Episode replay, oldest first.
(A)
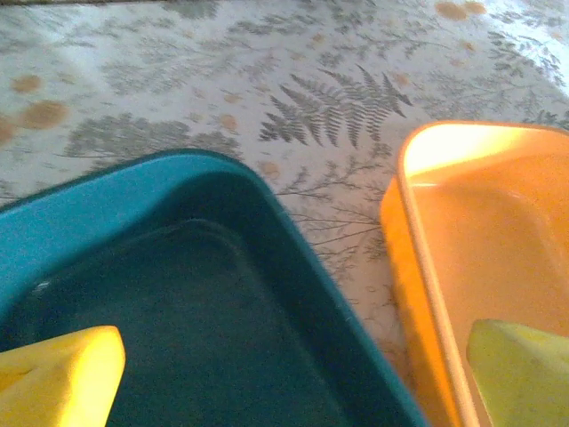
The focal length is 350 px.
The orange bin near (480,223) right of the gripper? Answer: Yep
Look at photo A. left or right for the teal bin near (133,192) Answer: Left
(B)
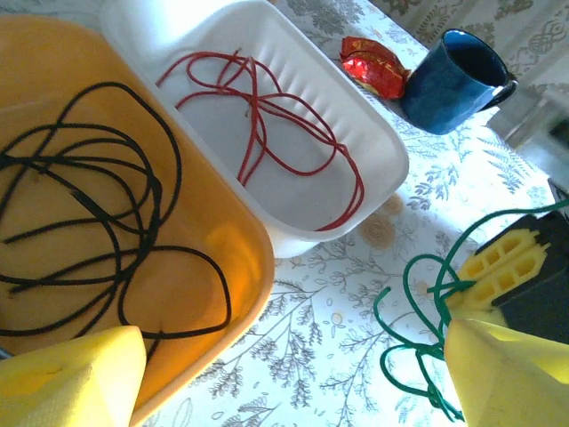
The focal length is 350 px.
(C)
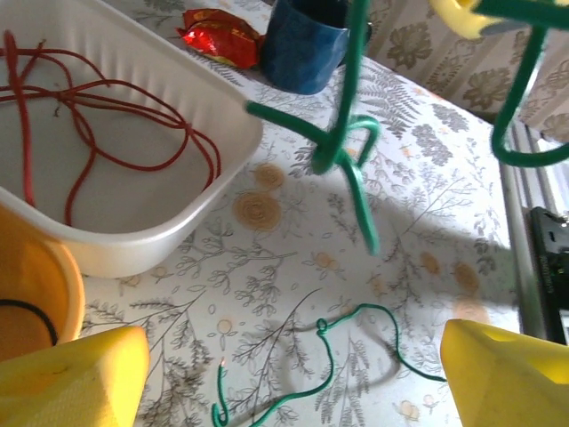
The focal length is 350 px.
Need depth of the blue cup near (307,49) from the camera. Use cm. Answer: 34.0 centimetres
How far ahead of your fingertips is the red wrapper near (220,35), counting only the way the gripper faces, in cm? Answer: 33.0 centimetres
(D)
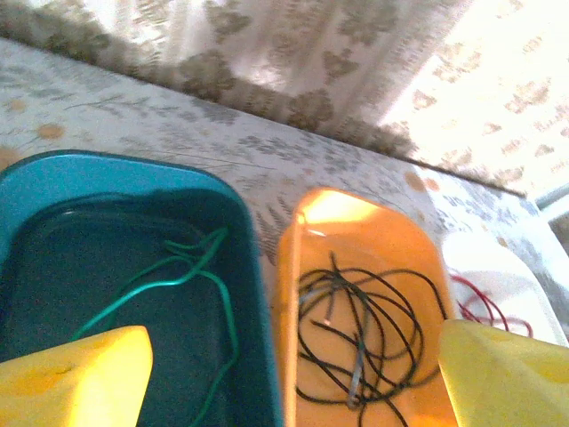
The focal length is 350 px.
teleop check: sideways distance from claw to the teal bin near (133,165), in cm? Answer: Left: 11.4 centimetres
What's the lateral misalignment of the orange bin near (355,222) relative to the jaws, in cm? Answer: Right: 6.7 centimetres
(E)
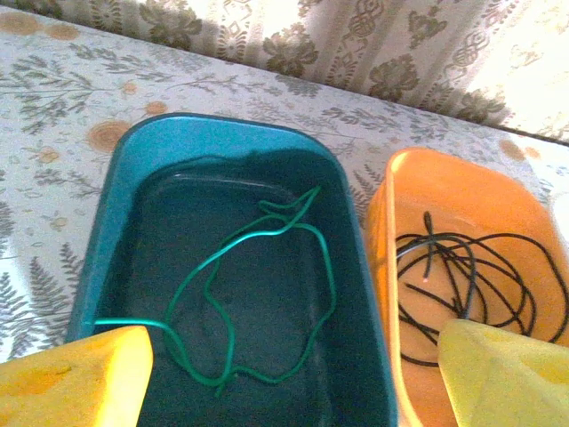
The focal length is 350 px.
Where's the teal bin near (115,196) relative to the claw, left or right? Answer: Left
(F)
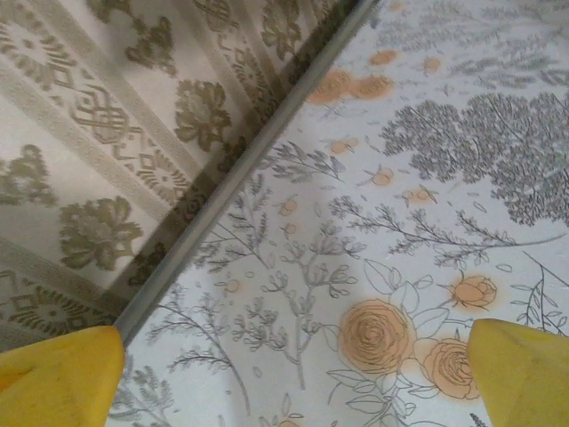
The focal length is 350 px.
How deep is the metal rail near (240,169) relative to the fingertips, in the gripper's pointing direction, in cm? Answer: 22.8 centimetres
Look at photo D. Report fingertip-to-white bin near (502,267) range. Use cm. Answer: 41.3 centimetres
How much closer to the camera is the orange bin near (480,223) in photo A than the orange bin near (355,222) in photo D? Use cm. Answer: 8.7 centimetres
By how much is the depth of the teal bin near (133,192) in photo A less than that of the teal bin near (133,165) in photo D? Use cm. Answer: 5.9 centimetres
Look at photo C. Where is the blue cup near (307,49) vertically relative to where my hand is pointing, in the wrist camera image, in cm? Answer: Up: 6.9 centimetres
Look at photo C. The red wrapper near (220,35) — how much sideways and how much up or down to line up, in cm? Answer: Left: 7.2 centimetres; up: 8.2 centimetres
